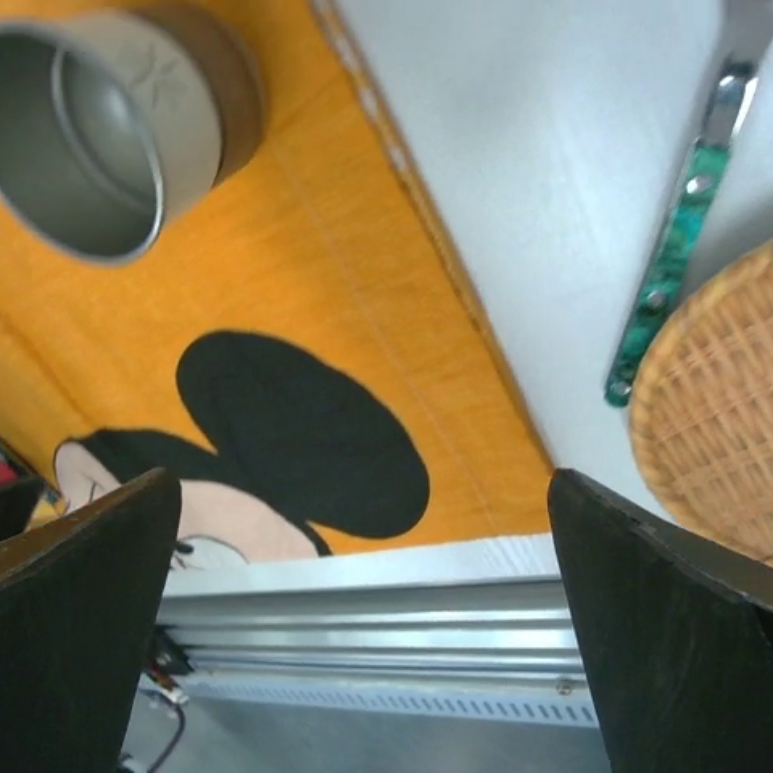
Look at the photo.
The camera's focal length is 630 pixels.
Q: Which way must you shift to be aligned with the woven plate @ (762, 417): left or right?
A: Right.
Q: What's the forward offset of the woven plate @ (762, 417) from the fingertips along the tool axis?
A: 0.074 m.
